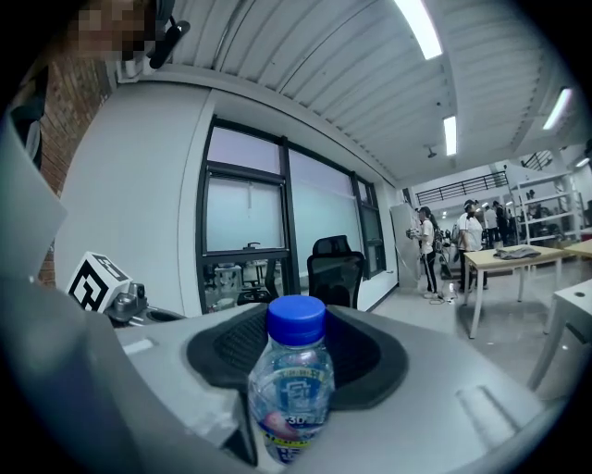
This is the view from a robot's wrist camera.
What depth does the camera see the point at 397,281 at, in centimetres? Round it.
It's about 270 centimetres away.
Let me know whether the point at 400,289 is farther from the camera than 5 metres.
no
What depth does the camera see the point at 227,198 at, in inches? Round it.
It's about 48 inches away.
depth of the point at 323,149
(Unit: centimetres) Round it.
200 centimetres, roughly.
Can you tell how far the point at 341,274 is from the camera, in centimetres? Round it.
I'd say 105 centimetres.
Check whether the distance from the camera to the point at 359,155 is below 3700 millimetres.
yes
